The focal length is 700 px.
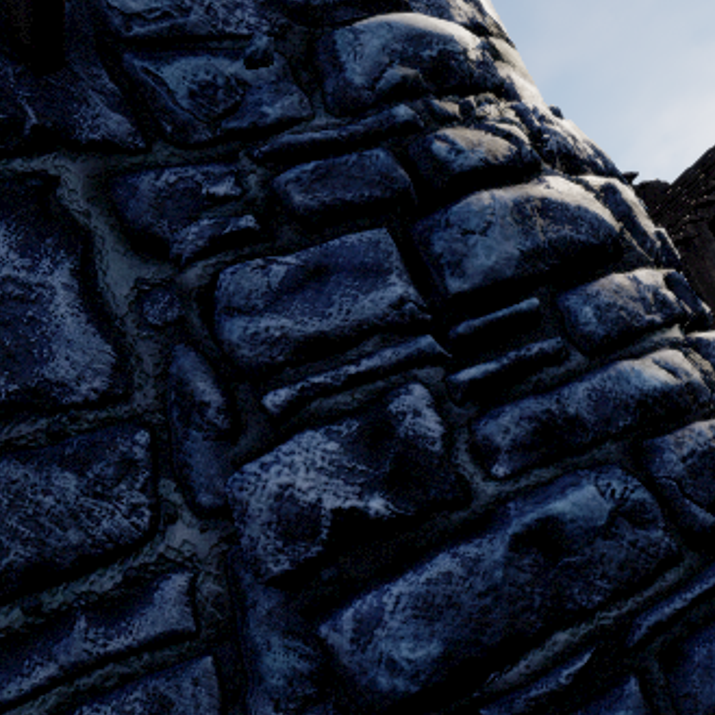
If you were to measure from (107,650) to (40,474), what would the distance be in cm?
47

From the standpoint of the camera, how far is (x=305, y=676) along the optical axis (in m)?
1.66

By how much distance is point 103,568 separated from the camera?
63.4 inches

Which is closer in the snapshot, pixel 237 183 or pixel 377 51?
pixel 237 183

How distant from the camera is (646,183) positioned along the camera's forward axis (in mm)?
11123

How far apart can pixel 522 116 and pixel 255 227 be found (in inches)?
48.4

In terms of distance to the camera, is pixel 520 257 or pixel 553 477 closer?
pixel 553 477

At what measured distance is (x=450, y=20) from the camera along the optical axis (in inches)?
124

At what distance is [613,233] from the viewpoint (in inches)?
101

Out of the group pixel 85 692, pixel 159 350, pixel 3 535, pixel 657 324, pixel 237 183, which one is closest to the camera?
pixel 85 692

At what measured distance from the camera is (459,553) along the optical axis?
1.75m

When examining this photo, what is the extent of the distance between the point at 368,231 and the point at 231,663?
133 cm

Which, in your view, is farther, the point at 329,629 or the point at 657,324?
the point at 657,324

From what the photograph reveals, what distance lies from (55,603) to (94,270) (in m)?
0.94

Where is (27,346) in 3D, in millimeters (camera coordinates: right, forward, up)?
(-873, 1817, 21)

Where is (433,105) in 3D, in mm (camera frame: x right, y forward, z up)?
(250, 2624, 833)

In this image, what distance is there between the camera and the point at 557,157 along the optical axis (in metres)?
2.81

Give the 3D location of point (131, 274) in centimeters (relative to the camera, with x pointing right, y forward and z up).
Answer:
(-65, 204, 22)

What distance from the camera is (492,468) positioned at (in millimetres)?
1944

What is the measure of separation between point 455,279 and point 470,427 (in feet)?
1.56

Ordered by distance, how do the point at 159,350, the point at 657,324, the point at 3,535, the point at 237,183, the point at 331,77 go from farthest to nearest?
the point at 331,77 > the point at 657,324 > the point at 237,183 > the point at 159,350 > the point at 3,535

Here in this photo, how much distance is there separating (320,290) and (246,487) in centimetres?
63

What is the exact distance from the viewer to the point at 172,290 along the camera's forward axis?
2.07 meters
